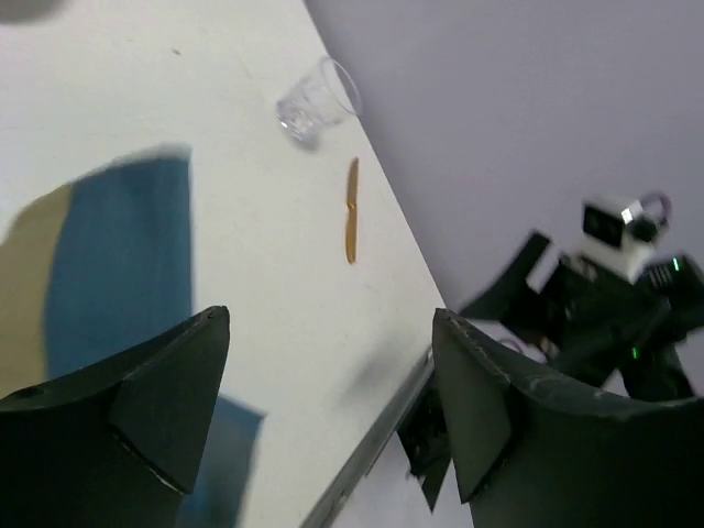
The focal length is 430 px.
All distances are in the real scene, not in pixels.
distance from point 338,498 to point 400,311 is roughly 12.1 inches
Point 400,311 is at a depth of 26.6 inches.
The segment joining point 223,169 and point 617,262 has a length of 15.5 inches.
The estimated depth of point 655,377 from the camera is 17.1 inches.
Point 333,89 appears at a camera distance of 22.2 inches.
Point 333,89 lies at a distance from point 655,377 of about 19.4 inches.
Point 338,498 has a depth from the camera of 17.2 inches.
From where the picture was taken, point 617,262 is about 14.8 inches away.
